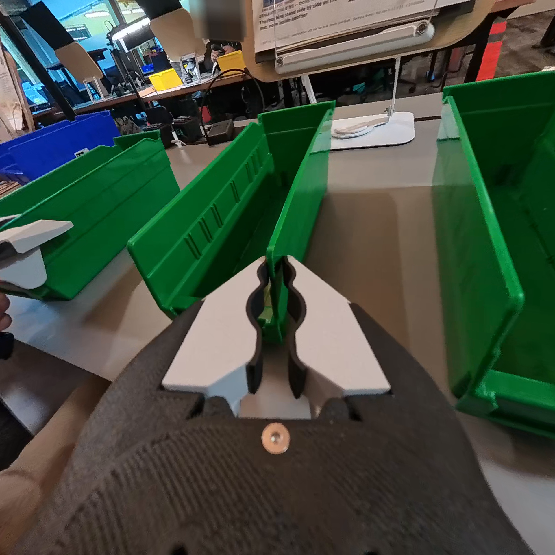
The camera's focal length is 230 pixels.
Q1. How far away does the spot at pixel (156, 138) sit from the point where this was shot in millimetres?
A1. 388 mm

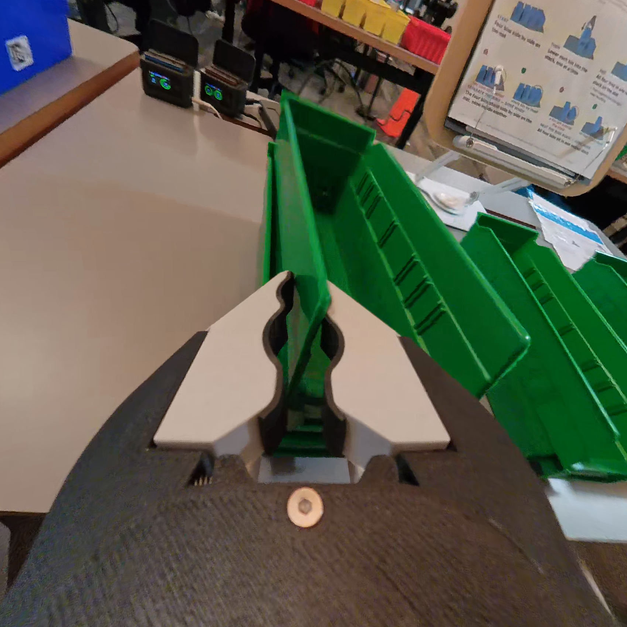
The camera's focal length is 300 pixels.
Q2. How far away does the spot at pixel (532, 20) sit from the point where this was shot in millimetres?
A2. 379 mm

